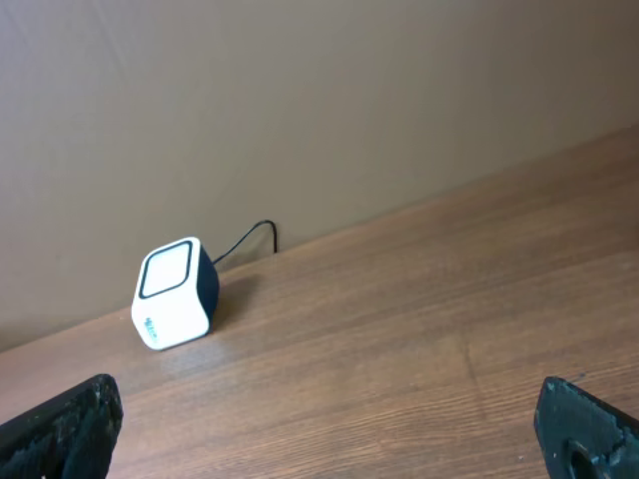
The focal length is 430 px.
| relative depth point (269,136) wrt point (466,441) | 0.31 m. |
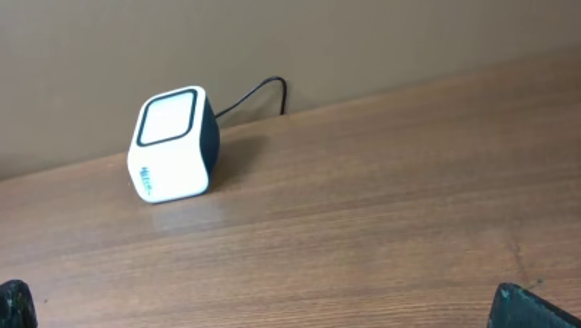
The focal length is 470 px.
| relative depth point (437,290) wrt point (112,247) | -0.16 m. |
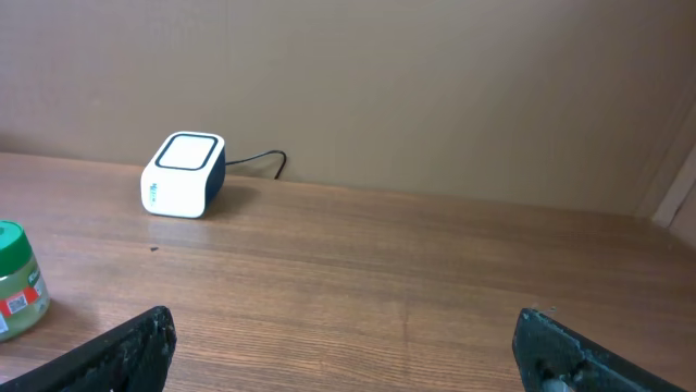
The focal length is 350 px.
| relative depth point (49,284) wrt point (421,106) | -0.23 m. |
